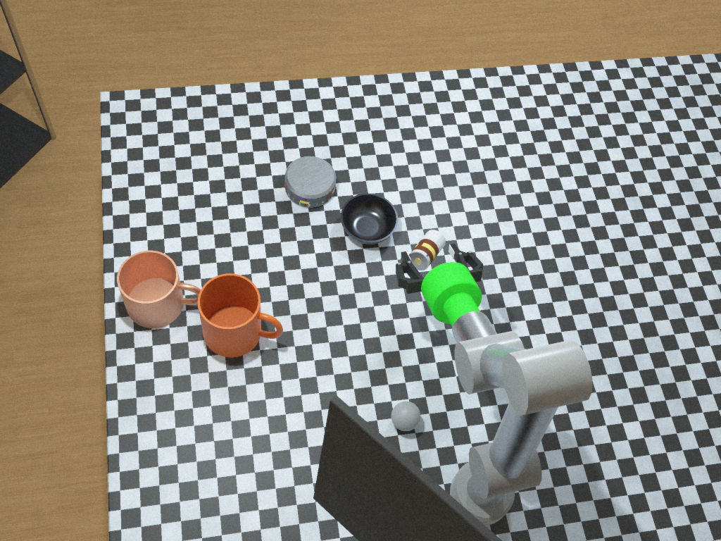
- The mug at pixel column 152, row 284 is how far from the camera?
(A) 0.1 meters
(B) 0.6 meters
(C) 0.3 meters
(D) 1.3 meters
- D
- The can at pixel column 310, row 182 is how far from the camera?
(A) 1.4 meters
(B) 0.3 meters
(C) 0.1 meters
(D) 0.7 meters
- A
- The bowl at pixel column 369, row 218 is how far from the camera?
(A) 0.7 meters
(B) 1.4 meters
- B
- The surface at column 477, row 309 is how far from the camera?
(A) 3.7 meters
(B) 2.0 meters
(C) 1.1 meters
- C
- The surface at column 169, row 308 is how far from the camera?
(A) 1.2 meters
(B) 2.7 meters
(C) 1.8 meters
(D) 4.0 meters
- A
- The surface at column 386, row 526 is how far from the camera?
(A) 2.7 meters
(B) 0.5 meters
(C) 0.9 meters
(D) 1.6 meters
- C
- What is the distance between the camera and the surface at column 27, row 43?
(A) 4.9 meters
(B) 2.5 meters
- B
